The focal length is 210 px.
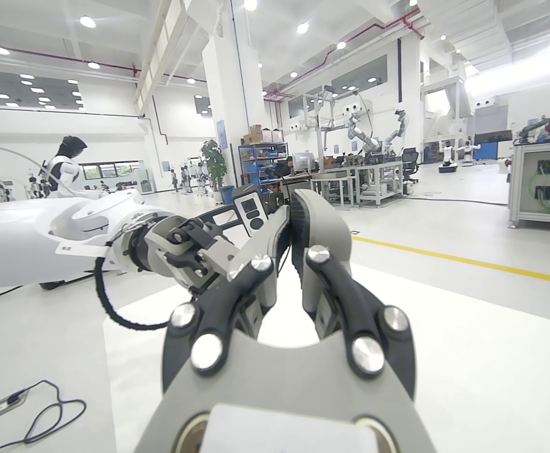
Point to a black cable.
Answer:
(104, 301)

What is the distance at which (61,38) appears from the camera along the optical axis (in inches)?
195.66

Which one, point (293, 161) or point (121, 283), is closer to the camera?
point (121, 283)

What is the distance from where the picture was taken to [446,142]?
18.065ft

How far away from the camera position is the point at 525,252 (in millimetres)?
1749

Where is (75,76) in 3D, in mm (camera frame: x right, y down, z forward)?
(-5802, -4432, 6129)

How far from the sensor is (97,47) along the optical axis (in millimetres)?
5368

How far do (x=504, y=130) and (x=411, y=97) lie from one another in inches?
100.76

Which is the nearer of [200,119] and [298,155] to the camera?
[298,155]

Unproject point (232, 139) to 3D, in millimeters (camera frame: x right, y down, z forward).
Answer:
(-861, -1805, 4219)

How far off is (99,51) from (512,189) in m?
9.192

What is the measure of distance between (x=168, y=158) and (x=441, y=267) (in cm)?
775.3

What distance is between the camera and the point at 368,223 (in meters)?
2.997

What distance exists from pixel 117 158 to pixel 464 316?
28.441 ft

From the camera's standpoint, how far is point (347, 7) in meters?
4.215

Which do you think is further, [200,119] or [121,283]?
[200,119]

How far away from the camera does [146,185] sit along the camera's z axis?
7.200 meters

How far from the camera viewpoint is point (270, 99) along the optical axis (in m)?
6.820
